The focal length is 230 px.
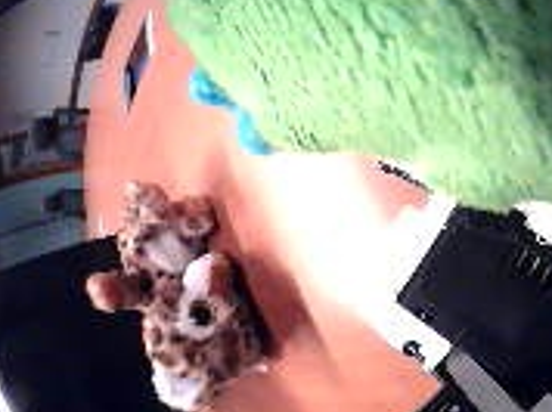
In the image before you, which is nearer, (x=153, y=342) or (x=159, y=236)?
(x=153, y=342)

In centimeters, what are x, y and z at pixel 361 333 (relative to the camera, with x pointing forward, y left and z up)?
(11.8, -4.8, -7.5)

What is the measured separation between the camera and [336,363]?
0.133 m

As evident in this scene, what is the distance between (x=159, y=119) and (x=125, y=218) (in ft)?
0.516

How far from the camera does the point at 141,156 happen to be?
0.335m

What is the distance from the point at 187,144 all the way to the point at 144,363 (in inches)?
10.14

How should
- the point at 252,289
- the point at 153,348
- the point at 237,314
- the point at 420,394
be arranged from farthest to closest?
the point at 252,289 > the point at 237,314 > the point at 153,348 > the point at 420,394

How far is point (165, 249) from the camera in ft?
0.599

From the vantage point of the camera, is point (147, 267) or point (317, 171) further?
point (147, 267)

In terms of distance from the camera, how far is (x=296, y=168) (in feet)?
0.454

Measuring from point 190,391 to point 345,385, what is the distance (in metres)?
0.106

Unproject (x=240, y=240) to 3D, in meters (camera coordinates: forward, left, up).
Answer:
(0.185, 0.028, -0.026)

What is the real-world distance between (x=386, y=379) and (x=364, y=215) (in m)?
0.105

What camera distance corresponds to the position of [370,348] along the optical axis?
0.114m

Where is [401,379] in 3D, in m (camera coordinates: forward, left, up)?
(0.100, -0.070, -0.103)

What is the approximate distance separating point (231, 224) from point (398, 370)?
0.523 ft

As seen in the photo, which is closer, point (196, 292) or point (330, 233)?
point (330, 233)

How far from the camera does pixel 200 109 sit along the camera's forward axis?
208 mm

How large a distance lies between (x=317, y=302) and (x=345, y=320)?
0.022m

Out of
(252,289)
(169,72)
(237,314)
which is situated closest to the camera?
(237,314)

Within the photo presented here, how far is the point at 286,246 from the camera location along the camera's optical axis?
0.494ft

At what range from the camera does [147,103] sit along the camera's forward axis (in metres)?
0.310

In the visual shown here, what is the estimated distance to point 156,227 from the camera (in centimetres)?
18.1
